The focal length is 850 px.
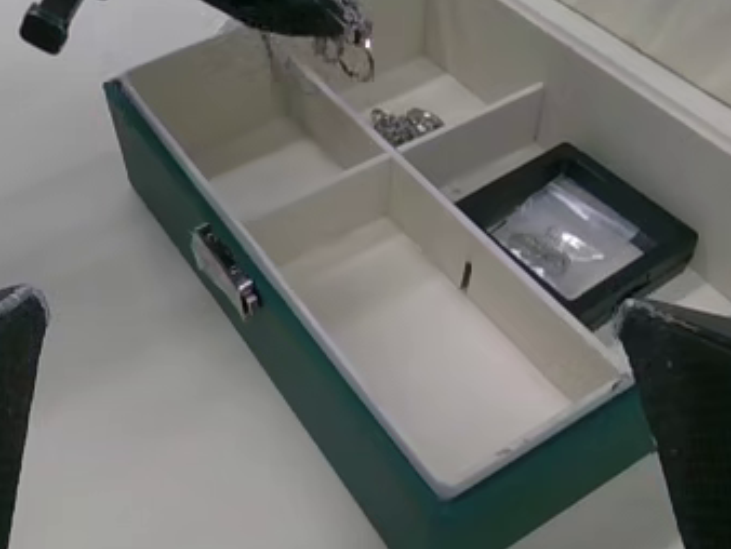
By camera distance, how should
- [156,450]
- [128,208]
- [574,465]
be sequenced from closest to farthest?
[574,465] → [156,450] → [128,208]

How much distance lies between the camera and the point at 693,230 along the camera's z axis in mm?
332

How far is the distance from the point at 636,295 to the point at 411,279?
0.084 meters

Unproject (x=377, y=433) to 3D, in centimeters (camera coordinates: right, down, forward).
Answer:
(0.3, 4.4, 23.7)

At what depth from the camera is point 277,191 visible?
1.212 feet

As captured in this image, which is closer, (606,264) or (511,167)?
(606,264)

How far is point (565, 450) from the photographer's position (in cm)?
23.9

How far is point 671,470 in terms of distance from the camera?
9.8 centimetres

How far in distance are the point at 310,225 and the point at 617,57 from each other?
139 mm

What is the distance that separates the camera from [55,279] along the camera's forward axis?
13.40 inches

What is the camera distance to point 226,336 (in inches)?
12.74

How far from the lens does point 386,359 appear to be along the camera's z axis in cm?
31.4

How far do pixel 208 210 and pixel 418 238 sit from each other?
94 millimetres

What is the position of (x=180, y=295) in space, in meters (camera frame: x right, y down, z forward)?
(-0.075, 0.008, 0.336)

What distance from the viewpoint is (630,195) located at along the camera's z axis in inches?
13.58

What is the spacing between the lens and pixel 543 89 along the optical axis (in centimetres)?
36.9

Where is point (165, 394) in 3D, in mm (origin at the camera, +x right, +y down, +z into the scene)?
(-74, 44, 306)

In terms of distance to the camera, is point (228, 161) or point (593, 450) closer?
point (593, 450)

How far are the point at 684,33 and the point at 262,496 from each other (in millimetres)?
232

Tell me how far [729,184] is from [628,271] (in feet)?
0.150

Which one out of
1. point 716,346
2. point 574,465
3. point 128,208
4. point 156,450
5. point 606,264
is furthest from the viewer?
point 128,208

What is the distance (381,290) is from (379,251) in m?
0.020

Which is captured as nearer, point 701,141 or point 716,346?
point 716,346
